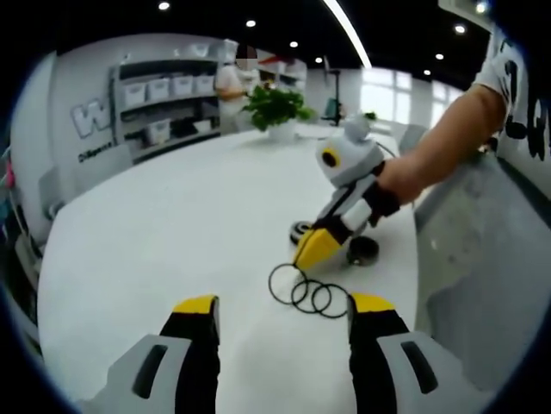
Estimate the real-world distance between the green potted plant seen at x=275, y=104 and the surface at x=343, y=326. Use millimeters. 868 millimeters.
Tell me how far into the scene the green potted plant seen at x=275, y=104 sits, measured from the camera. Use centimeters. 75.5 centimeters.
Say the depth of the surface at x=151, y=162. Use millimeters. 761 millimeters.
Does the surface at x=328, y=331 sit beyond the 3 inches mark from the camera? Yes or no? Yes.
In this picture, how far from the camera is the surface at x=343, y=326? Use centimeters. 14.6 centimeters.
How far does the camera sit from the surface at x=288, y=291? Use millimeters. 187 millimeters.
